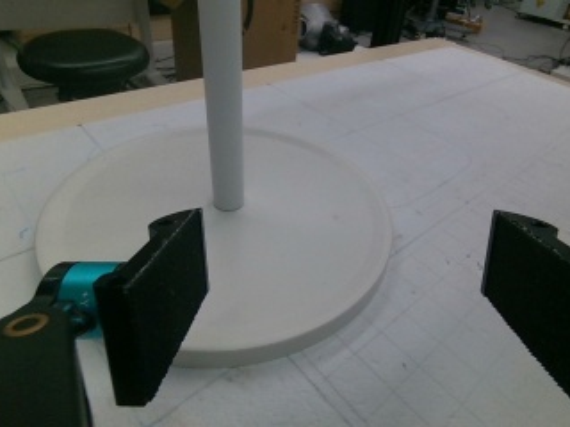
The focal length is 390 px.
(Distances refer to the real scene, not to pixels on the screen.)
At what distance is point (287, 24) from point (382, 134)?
1.685m

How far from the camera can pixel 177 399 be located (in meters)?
0.162

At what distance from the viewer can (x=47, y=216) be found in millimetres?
228

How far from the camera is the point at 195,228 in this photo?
4.16 inches

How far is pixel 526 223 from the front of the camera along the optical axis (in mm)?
90

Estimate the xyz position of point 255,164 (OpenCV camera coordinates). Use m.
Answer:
(-0.021, -0.036, 0.289)

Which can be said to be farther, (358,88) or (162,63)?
(162,63)

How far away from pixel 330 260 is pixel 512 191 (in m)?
0.194

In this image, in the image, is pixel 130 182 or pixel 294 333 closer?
pixel 294 333

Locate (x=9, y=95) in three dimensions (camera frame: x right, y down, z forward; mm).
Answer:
(-1087, -470, 1590)

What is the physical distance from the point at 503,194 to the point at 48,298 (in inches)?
12.64

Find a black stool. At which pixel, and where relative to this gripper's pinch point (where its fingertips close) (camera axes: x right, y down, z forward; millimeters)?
[82, 57], offset (-527, -403, 894)

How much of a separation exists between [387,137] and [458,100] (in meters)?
0.168

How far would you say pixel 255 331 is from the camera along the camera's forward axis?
0.177 meters

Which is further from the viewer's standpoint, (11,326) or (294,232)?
(294,232)

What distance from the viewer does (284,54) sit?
192.0 cm

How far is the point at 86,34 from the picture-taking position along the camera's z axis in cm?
115.0

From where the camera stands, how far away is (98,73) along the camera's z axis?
0.999m
